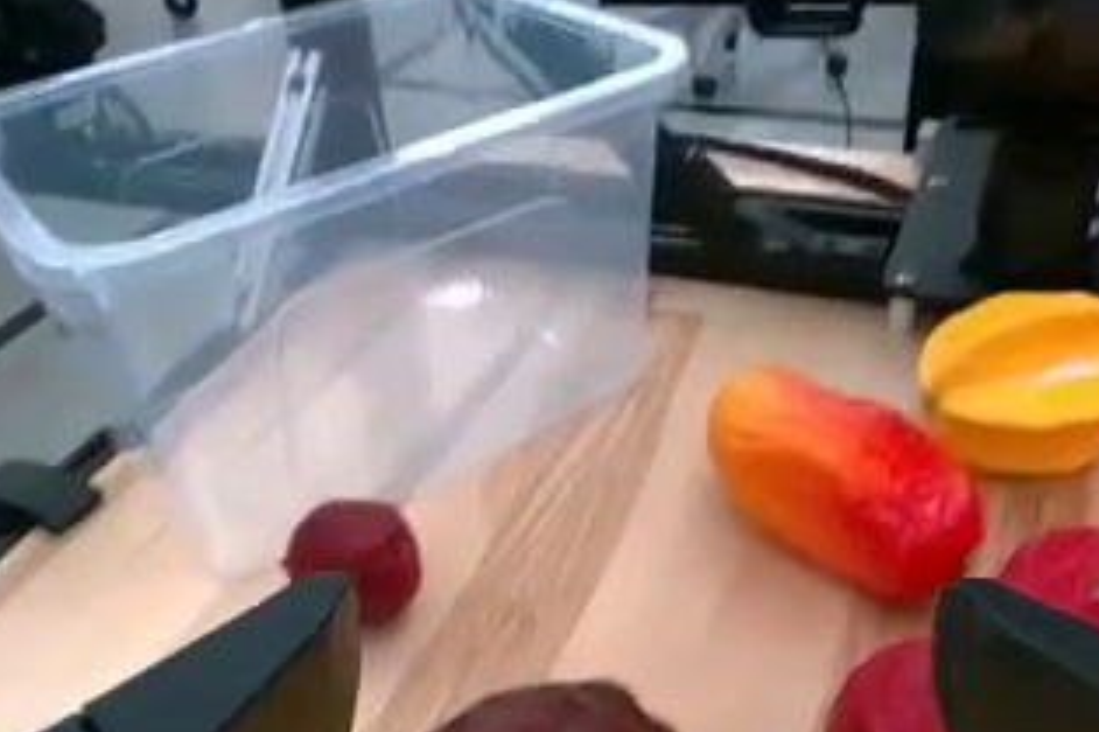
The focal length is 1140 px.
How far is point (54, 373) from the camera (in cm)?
212.4
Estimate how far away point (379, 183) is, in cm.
36.9
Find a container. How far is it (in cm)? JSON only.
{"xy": [309, 201], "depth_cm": 35.7}
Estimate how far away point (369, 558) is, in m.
0.389
